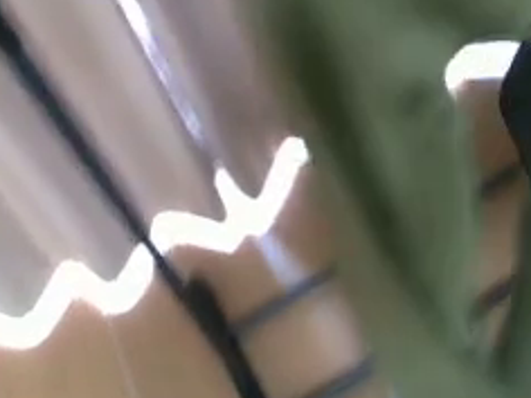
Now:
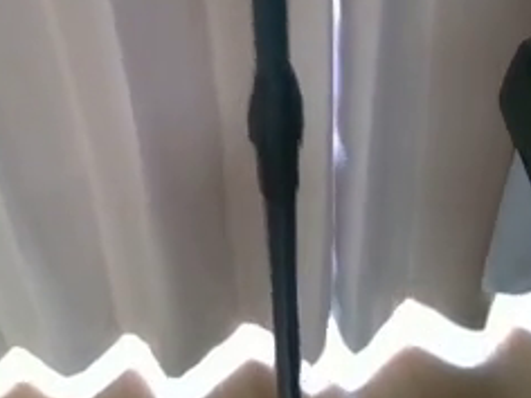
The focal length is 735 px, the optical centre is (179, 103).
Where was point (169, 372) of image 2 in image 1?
[106, 278]
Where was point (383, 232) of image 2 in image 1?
[220, 83]
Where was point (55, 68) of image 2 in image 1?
out of view
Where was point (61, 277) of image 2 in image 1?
out of view
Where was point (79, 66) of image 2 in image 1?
out of view
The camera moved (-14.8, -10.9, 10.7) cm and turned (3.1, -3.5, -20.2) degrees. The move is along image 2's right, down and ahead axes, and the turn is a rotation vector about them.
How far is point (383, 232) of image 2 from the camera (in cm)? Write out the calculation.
Match in image 1: (220, 83)
Lens distortion: small
Without the rotation = (220, 83) rotated by (-3.1, 3.5, 20.2) degrees = (262, 145)
Disparity in x = 262 − 383 = -121 px
Pixels from centre = 262 − 179 = 83 px
Depth = (focal length × move right − pixels from centre × move ahead) / disparity = (735 × (-14.8) − 83 × 10.7) / (-121) = (-10878 − 888.1) / (-121) = -11766.1 / (-121) = 97.2 cm
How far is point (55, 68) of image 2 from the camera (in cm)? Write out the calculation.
Match in image 1: out of view, so can't triangulate
Depth ≈ 75.6 cm
